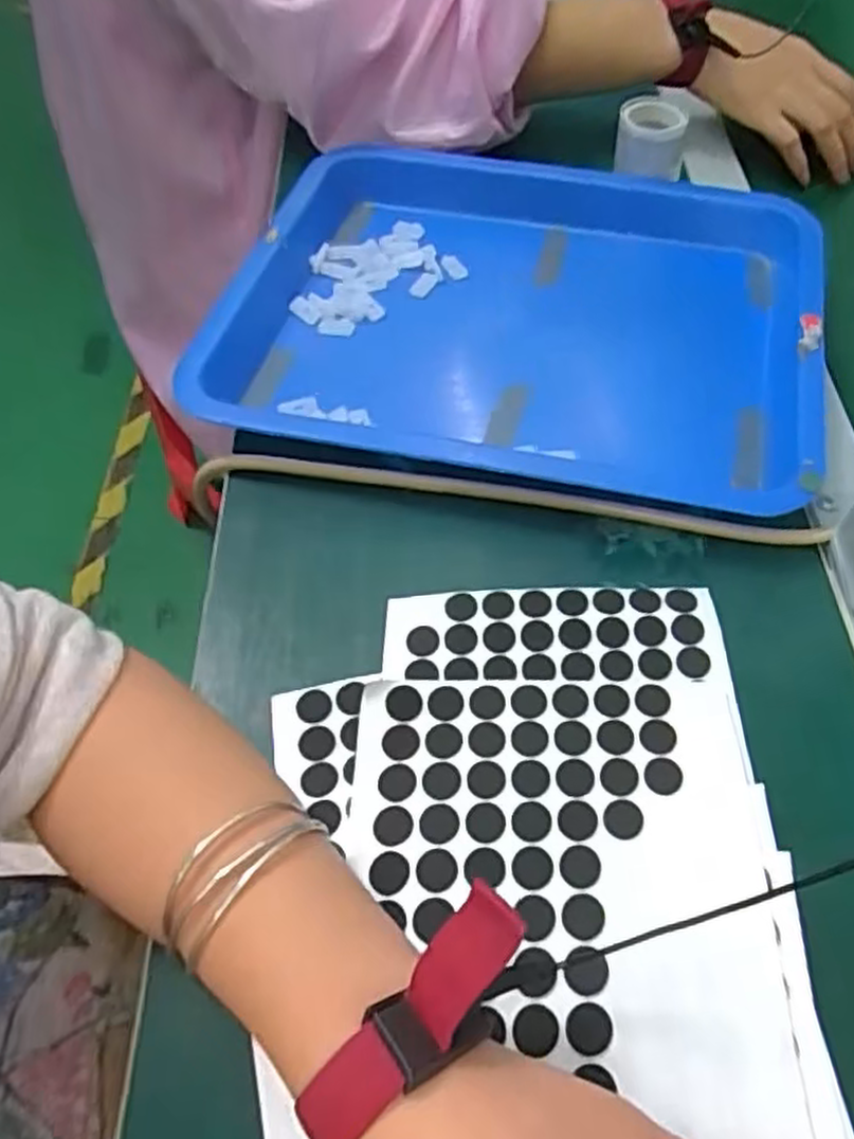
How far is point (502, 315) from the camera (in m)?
0.434
